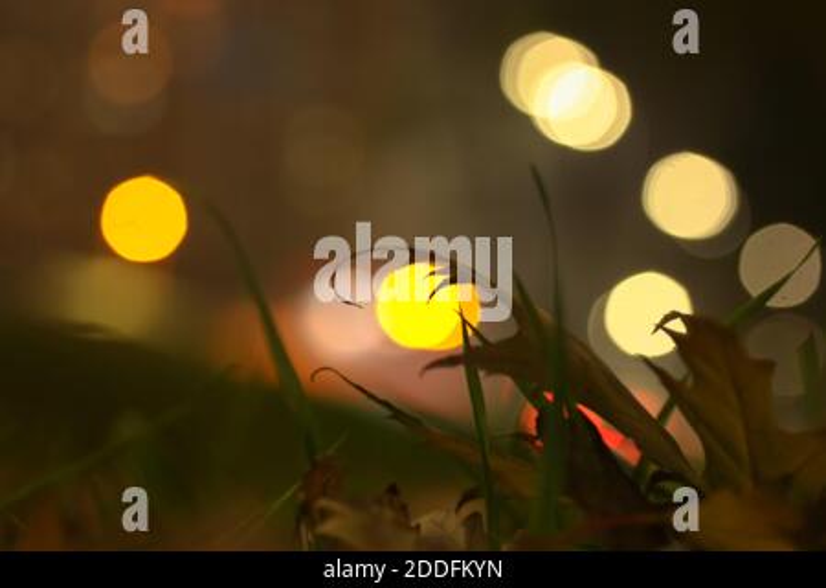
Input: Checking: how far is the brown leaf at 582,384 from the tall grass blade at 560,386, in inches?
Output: 1.5 inches
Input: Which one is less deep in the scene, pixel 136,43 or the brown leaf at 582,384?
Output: the brown leaf at 582,384
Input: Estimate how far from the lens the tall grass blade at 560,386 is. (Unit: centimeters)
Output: 59.8 centimeters
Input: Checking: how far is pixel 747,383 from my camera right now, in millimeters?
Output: 608 millimeters
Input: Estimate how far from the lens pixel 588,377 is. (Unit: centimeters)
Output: 63.3 centimeters
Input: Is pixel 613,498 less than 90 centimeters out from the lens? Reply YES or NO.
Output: YES
